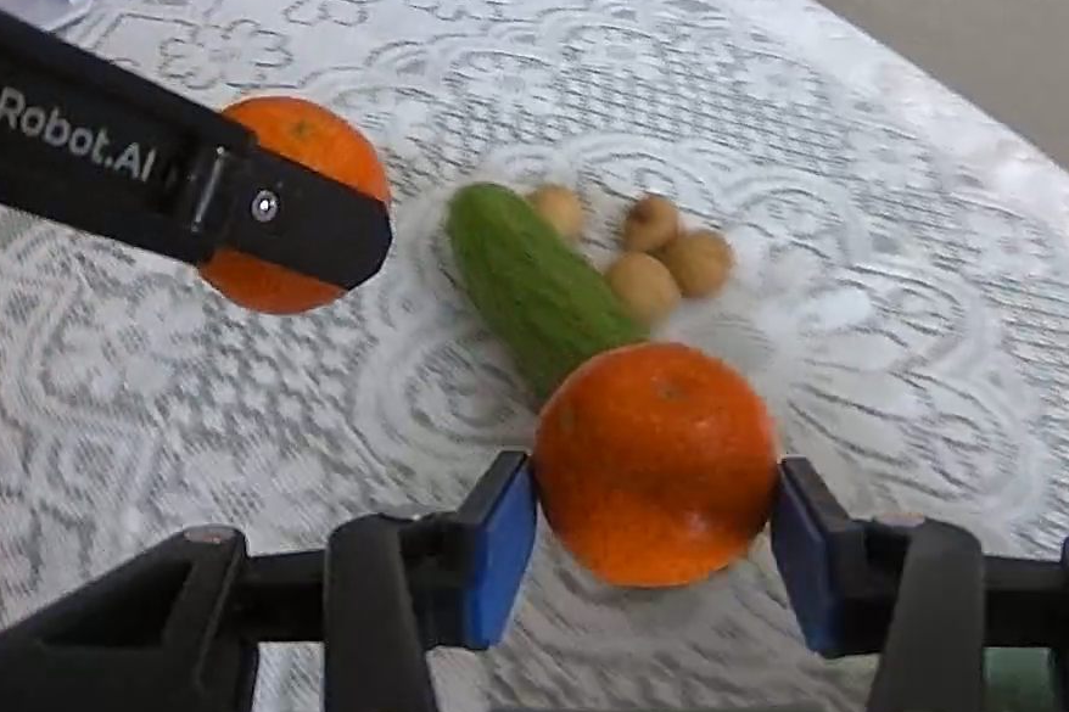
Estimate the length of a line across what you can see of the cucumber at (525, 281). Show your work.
Physical size ≈ 3.7 cm
Opposite edges: (479, 312), (574, 250)
Apparent size = √((574 − 479)² + (312 − 250)²) = 113 px
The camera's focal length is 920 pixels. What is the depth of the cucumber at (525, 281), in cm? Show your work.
Depth = focal length × physical size ÷ apparent size = 920 × 3.7 ÷ 113 = 30.1 cm
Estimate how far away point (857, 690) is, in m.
0.242
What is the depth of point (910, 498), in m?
0.300
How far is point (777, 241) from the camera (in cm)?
38.8
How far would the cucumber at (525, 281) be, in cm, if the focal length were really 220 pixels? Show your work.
Depth = focal length × physical size ÷ apparent size = 220 × 3.7 ÷ 113 = 7.2 cm
